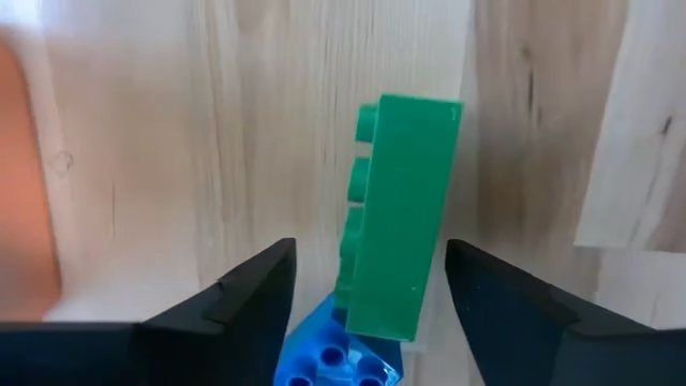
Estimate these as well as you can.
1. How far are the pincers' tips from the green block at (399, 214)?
About 2.7 centimeters straight-line.
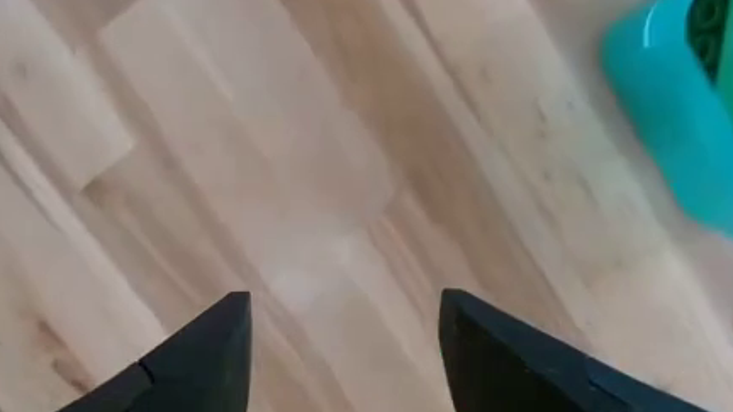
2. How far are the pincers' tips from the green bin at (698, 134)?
About 18.0 centimeters straight-line.
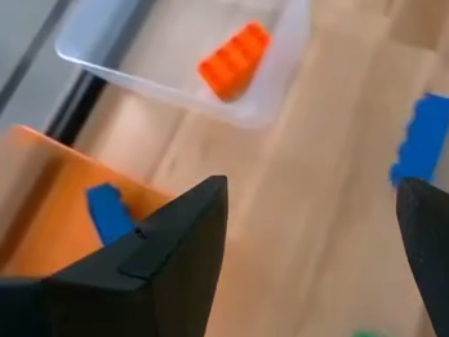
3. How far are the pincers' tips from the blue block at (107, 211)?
About 24.7 centimeters straight-line.
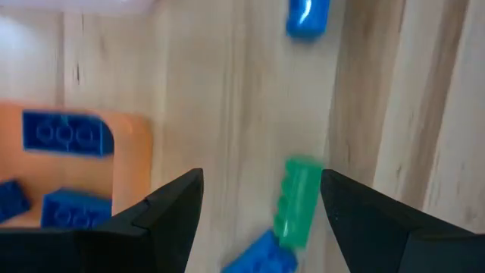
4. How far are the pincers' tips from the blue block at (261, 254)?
About 12.4 centimeters straight-line.
